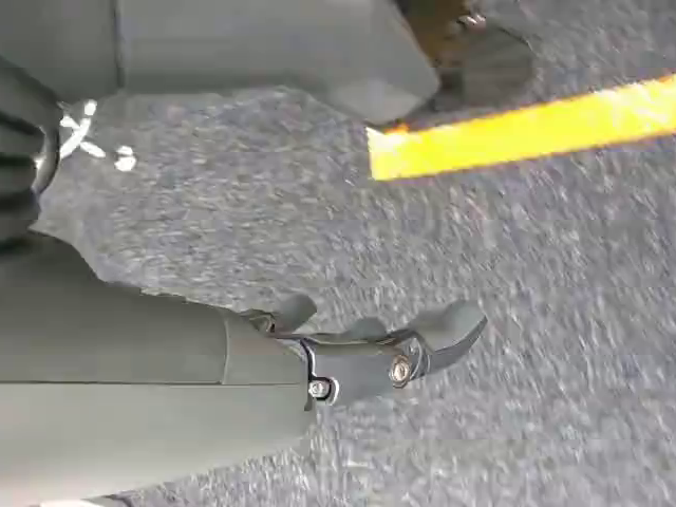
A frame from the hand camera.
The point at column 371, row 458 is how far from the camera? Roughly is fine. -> About 77 centimetres
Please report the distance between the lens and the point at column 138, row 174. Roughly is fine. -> About 94 centimetres
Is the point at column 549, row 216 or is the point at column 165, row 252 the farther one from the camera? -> The point at column 165, row 252
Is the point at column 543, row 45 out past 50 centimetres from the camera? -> Yes
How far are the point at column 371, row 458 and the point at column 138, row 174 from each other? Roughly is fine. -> About 71 centimetres
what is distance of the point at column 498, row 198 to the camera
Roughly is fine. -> About 65 centimetres
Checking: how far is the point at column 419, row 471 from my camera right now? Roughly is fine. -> About 74 centimetres
